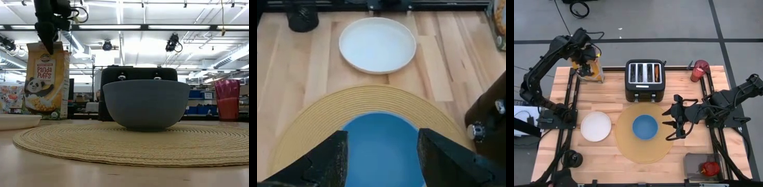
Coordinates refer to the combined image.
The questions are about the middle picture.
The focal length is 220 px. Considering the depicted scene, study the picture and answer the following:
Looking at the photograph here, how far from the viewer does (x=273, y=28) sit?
577 millimetres

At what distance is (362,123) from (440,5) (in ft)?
1.528

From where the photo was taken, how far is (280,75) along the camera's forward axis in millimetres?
492

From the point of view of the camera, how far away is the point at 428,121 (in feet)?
1.514

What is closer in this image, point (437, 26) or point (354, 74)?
point (354, 74)

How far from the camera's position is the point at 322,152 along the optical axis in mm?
76

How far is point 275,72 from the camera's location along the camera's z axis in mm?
497

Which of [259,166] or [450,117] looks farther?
[450,117]

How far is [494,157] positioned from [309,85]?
37.9 centimetres

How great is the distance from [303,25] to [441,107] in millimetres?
397

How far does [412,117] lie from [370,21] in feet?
0.958

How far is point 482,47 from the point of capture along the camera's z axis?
1.964ft

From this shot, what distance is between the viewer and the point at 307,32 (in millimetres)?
578

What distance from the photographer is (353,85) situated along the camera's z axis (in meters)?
0.495

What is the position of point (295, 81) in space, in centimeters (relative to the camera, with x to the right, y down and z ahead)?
(-19.3, -2.7, 48.7)

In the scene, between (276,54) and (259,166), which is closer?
(259,166)

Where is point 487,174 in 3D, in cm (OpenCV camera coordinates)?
(2.9, 2.3, 6.4)
